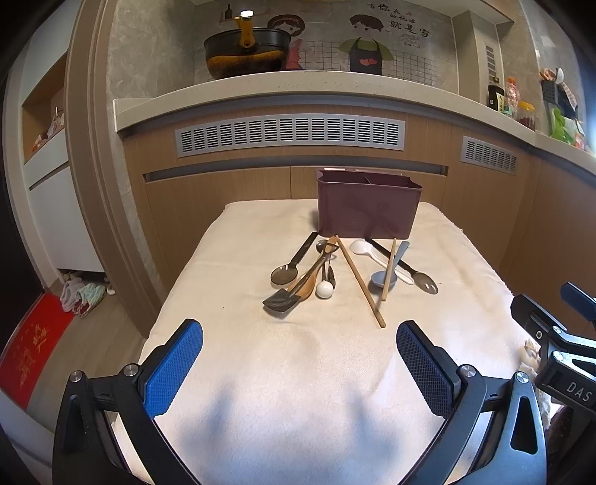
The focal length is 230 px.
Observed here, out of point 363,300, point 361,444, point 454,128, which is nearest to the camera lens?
point 361,444

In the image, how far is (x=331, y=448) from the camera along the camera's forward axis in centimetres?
13.3

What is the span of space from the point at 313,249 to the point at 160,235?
0.549 metres

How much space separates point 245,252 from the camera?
376 mm

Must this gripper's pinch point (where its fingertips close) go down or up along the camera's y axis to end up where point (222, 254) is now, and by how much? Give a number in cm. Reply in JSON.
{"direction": "up", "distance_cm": 3.2}

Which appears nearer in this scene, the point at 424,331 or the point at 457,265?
the point at 424,331

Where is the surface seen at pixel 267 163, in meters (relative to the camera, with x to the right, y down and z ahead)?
(-0.081, -0.224, 0.545)

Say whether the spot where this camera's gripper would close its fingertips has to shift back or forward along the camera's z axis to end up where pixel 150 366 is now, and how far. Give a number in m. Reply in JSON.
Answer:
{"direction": "back", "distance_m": 0.063}

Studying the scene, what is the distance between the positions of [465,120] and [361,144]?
0.334 m

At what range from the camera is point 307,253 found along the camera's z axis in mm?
370

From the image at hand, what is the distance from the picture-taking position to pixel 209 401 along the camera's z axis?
16.8 cm

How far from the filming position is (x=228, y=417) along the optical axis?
6.16 inches

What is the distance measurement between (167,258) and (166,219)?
150 mm

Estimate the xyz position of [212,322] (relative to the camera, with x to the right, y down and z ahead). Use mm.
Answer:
(-104, 84, 251)

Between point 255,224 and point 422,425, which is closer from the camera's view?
point 422,425

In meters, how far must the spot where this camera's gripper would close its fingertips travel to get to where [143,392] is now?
0.094

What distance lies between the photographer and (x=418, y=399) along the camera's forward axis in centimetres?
16.1

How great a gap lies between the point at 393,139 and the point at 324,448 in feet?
1.993

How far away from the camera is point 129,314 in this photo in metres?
0.688

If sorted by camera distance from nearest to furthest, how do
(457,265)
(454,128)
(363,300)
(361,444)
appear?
(361,444), (363,300), (457,265), (454,128)

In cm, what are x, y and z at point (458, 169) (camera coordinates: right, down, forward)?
(45.8, -23.9, 51.2)

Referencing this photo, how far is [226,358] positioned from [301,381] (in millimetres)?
80

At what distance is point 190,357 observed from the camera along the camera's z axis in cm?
9.4

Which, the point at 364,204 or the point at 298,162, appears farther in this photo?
the point at 298,162

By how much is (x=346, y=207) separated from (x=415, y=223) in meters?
0.194

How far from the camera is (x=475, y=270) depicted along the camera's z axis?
0.305 meters

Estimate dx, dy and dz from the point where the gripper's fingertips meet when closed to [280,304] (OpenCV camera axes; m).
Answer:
(-0.022, 0.026, 0.132)
